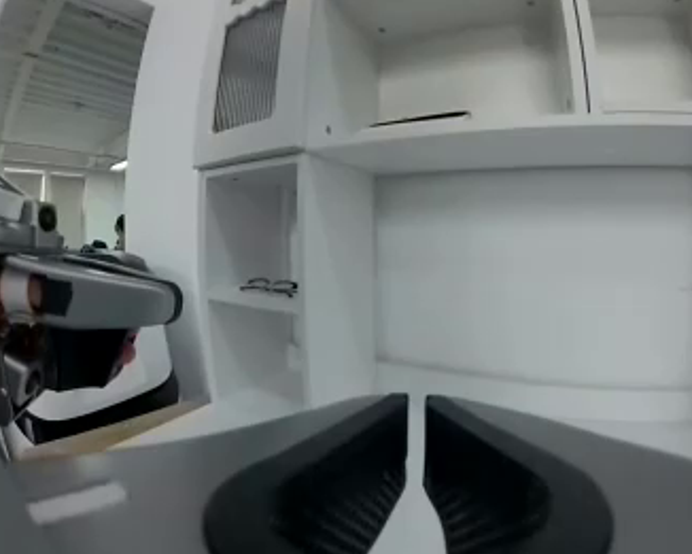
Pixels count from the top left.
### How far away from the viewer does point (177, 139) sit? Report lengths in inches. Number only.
46

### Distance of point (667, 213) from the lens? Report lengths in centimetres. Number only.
39

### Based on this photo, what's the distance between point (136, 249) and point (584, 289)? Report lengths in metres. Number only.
1.73

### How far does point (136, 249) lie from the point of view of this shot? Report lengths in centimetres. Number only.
145

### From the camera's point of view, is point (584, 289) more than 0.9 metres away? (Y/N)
N

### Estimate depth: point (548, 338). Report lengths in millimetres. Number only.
538

